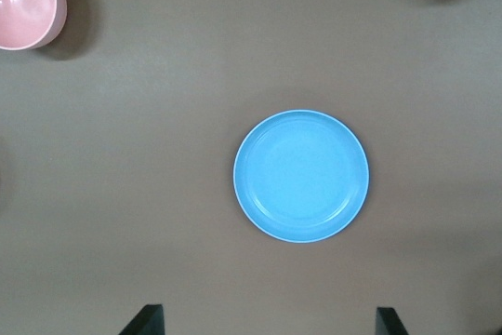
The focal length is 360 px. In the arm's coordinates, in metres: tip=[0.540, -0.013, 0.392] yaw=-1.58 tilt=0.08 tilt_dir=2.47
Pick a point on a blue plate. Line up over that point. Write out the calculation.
Blue plate: at (301, 168)
Going straight down, the gripper lands at: (299, 179)
Error right in the picture ≈ 0.004 m
Error up in the picture ≈ 0.016 m
Picture right, in the arm's axes = (cos(yaw), sin(yaw)) = (cos(-1.58), sin(-1.58)) = (-0.009, -1.000)
Picture up, in the arm's axes = (-sin(yaw), cos(yaw)) = (1.000, -0.009)
Move = error right × picture right + error up × picture up = 0.004 × (-0.009, -1.000) + 0.016 × (1.000, -0.009) = (0.016, -0.004) m
New position = tip + move = (0.540, -0.013) + (0.016, -0.004) = (0.556, -0.017) m
Length of the move = √(0.016² + (-0.004)²) = 0.016 m
Lined up to begin with (within 0.02 m)? 0.016 < 0.02, so yes
